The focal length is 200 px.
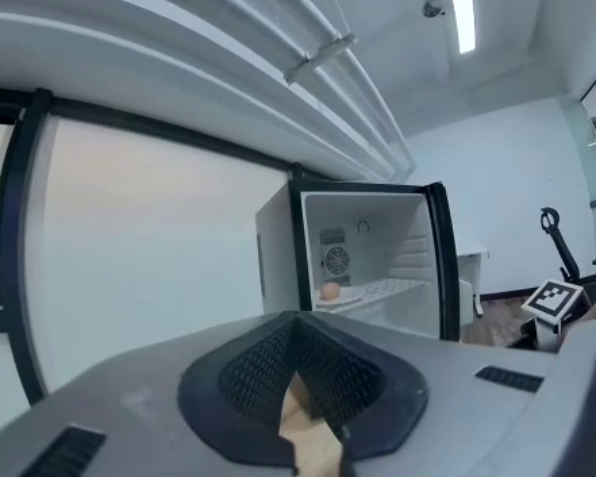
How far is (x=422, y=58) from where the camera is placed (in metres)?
1.772

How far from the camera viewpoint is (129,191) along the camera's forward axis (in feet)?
2.402

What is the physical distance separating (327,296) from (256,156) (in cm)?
114.7

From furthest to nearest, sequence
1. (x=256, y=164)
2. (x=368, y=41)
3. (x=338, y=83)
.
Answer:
(x=368, y=41) > (x=256, y=164) > (x=338, y=83)

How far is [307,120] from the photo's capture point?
134.4 cm

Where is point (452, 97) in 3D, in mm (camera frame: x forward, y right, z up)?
(2181, 2312, 1989)

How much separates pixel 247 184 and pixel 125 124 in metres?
0.776

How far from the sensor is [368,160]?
2121mm

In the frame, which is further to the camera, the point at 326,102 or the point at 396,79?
the point at 396,79

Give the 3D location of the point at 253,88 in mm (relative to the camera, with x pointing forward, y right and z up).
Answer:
(947, -248, 838)

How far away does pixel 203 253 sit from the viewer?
989mm

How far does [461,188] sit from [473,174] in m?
0.246

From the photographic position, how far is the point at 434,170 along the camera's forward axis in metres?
2.546

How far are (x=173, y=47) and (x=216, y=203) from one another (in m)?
0.810

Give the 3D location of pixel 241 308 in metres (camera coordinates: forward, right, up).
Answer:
(1.115, -0.316, -0.402)

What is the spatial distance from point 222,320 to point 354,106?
1.617 m

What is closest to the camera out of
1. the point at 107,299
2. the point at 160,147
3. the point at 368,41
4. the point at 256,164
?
the point at 107,299

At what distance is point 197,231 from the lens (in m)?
0.978

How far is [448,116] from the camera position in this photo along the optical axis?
2288 mm

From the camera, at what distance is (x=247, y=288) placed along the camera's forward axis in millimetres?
1166

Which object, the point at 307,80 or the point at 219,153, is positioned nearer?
the point at 307,80

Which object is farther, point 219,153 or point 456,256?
point 219,153

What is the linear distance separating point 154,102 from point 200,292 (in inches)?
36.56
